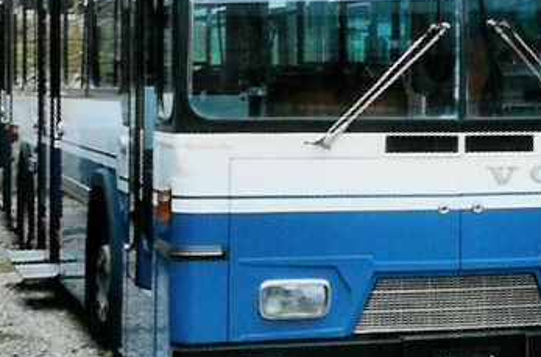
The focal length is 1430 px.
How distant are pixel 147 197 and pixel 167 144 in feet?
1.65

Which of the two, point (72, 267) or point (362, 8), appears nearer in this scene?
point (362, 8)

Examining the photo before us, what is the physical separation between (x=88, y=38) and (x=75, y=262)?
1.59 meters

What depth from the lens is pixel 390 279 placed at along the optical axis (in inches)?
241

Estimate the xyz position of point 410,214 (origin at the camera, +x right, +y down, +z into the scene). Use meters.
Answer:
(0.60, 0.15, 6.10)

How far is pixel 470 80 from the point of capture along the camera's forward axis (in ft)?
20.0

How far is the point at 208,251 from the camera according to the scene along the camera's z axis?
5.95 meters

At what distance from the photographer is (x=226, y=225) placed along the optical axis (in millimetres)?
5963

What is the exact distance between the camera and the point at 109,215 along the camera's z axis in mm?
7829

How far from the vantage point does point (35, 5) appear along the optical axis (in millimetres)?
11706

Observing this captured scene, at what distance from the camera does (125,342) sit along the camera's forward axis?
7.44 meters

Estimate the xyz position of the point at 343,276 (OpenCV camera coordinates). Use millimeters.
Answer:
(311, 416, 6071)

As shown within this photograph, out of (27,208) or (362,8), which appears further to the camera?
(27,208)

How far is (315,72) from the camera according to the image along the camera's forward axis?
600cm

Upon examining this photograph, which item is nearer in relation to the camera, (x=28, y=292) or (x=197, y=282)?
(x=197, y=282)

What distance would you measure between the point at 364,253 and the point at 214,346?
73cm

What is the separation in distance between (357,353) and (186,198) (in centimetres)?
97

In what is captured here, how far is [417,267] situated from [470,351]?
0.43m

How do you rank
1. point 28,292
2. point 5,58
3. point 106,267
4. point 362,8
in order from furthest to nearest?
point 5,58 → point 28,292 → point 106,267 → point 362,8

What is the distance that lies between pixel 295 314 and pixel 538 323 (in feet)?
3.60

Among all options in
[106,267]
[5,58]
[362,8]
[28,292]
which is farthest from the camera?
[5,58]

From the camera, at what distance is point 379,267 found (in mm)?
6101

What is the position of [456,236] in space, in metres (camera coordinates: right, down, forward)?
(0.80, 0.25, 6.13)
